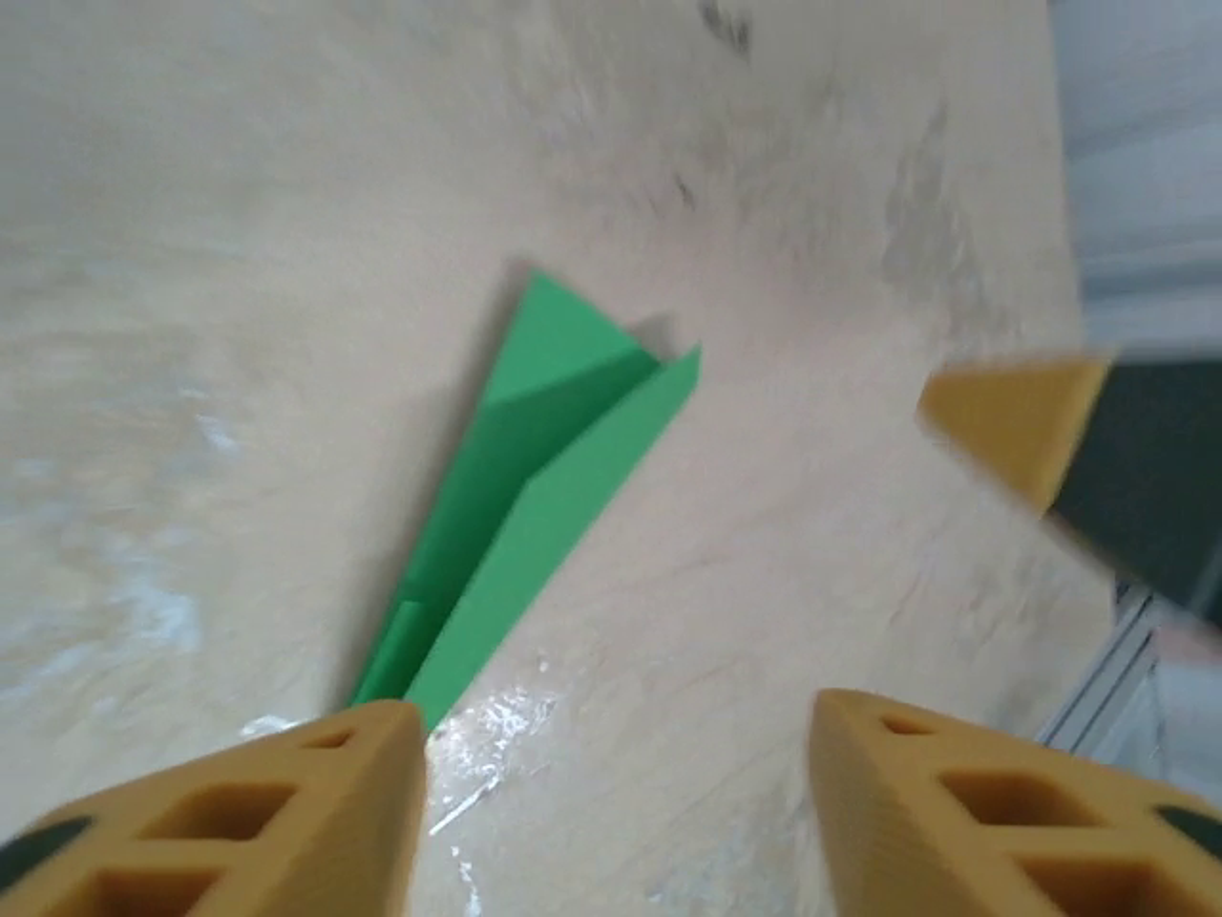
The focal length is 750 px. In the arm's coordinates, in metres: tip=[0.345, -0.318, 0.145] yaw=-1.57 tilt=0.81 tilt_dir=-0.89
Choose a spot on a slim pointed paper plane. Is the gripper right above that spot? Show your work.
Slim pointed paper plane: pixel (575, 402)
Going straight down, the gripper lands at: (295, 589)
Offset right in the image ~ 0.085 m
Offset up in the image ~ 0.054 m
Image right, in the arm's axes = (cos(yaw), sin(yaw)) = (cos(-1.57), sin(-1.57)) = (0.001, -1.000)
Image up, in the arm's axes = (-sin(yaw), cos(yaw)) = (1.000, 0.001)
Move = offset right * image right + offset up * image up = 0.085 * (0.001, -1.000) + 0.054 * (1.000, 0.001) = (0.054, -0.085) m
New position = tip + move = (0.345, -0.318) + (0.054, -0.085) = (0.399, -0.403) m
Distance to move = sqrt(0.054**2 + (-0.085)**2) = 0.101 m
Lined up (within 0.02 m)? 0.101 >= 0.02, so no
